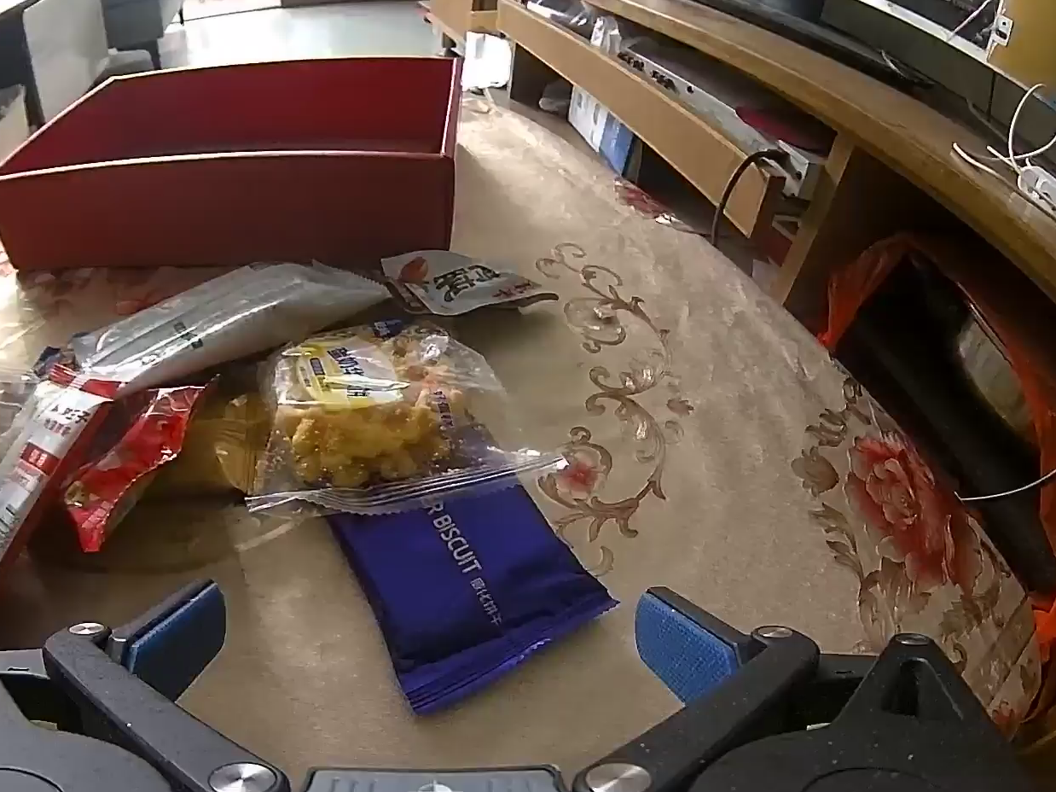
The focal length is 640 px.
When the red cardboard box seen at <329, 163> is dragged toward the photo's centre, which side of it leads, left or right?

right

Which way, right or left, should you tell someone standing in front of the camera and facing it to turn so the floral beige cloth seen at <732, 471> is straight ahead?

left

